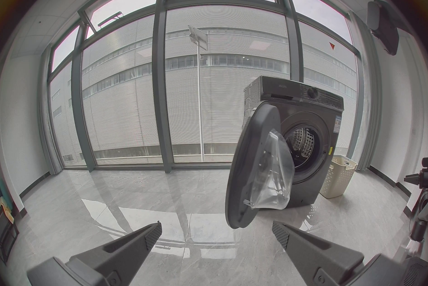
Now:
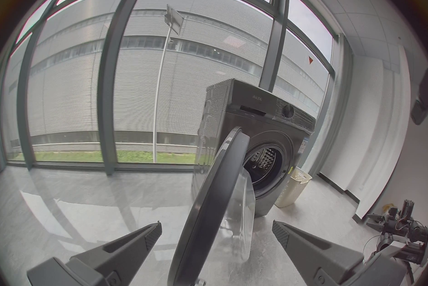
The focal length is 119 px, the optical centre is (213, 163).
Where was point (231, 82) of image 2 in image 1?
[260, 77]
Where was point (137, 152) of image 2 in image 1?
[191, 153]
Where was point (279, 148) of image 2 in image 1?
[314, 127]
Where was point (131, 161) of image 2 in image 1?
[185, 161]
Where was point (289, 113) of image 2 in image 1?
[314, 94]
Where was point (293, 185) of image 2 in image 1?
[338, 172]
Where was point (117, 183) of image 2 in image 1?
[174, 178]
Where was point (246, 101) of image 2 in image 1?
[274, 90]
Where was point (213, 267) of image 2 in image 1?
[259, 246]
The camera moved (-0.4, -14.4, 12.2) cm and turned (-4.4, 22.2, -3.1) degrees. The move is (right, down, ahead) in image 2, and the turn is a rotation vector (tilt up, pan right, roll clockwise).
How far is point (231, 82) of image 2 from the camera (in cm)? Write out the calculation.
In image 1: (260, 77)
Lens distortion: too large to triangulate
Depth by eye ≈ 35.4 cm
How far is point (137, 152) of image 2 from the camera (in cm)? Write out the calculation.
In image 1: (191, 153)
Lens distortion: too large to triangulate
Depth by eye ≈ 108.3 cm
